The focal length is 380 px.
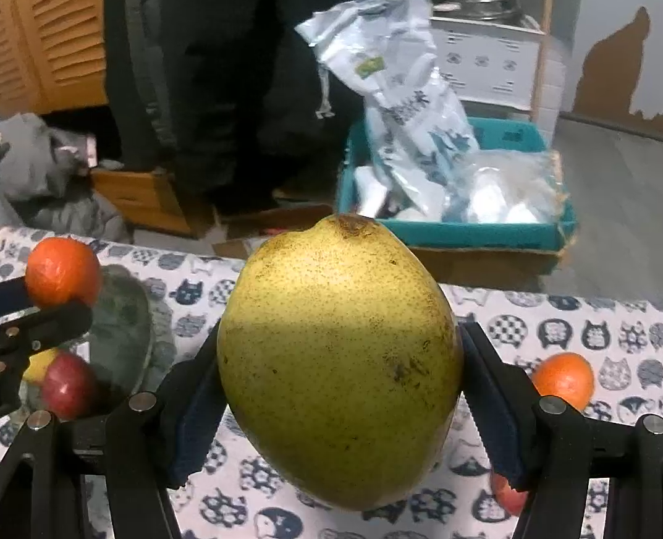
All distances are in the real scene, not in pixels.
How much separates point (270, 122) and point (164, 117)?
194 mm

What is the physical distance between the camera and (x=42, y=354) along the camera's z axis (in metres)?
0.344

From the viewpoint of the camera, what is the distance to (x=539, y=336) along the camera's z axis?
0.346 meters

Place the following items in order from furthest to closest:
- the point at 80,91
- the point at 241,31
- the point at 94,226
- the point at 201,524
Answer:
the point at 94,226 > the point at 80,91 > the point at 241,31 > the point at 201,524

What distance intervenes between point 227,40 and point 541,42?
53.4 cm

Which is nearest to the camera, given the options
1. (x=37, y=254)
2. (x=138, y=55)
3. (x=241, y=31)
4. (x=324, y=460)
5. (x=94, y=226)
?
(x=324, y=460)

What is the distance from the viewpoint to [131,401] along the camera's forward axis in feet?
0.248

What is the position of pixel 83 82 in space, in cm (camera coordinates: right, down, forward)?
(-58.7, -41.5, 67.2)

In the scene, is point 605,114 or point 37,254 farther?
point 605,114

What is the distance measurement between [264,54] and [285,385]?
596 millimetres

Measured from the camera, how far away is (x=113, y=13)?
18.76 inches

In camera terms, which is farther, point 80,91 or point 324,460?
point 80,91

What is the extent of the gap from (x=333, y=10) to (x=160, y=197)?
0.669 meters

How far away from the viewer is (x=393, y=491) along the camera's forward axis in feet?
0.282

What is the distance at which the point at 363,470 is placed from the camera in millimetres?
80

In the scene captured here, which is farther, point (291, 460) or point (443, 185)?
point (443, 185)

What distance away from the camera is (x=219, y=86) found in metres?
0.521

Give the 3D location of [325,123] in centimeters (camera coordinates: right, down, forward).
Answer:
(-1.0, -23.8, 59.5)

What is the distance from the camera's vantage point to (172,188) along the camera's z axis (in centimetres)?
86.0

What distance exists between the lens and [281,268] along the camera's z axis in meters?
0.089

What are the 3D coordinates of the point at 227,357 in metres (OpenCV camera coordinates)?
(-0.025, 0.022, 0.090)

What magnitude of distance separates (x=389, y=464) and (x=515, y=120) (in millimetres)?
746

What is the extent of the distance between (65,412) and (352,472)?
36.9cm
